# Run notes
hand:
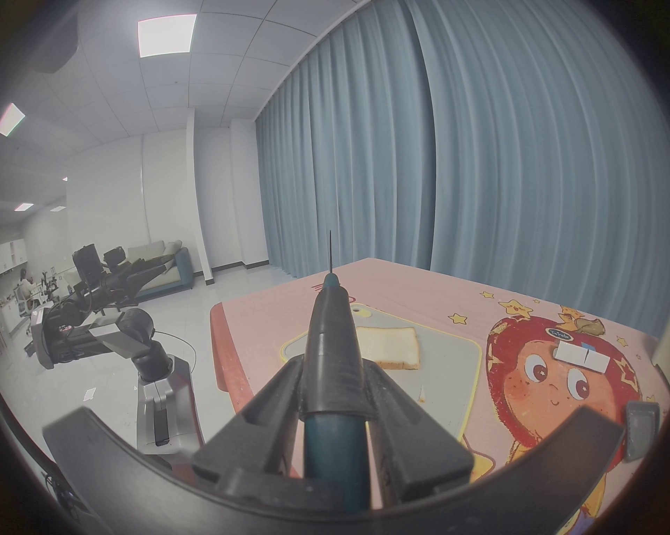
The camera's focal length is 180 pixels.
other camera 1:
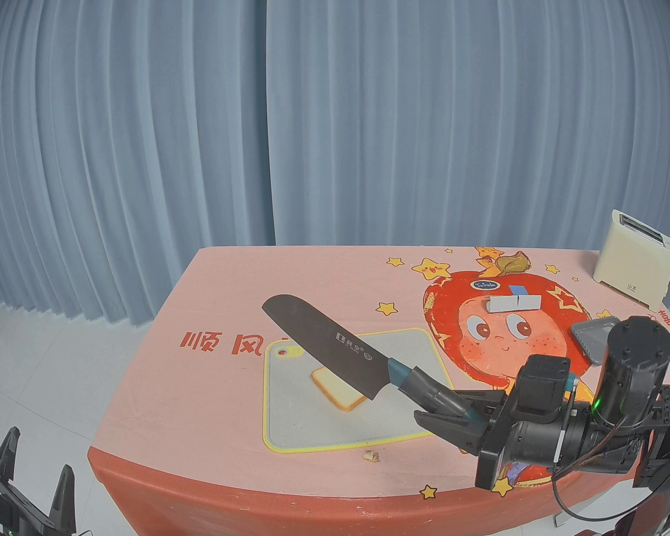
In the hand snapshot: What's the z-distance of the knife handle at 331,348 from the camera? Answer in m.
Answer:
0.06m
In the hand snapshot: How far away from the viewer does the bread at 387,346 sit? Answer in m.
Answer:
0.23m
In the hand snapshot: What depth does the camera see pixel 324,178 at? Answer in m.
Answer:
1.60m
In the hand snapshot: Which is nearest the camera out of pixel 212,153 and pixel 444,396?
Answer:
pixel 444,396
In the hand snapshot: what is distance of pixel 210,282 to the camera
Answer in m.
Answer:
2.60m
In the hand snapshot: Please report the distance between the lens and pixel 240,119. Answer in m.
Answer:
2.49m
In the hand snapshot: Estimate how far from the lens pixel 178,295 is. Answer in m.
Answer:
2.23m
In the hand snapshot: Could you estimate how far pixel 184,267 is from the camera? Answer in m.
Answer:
2.21m
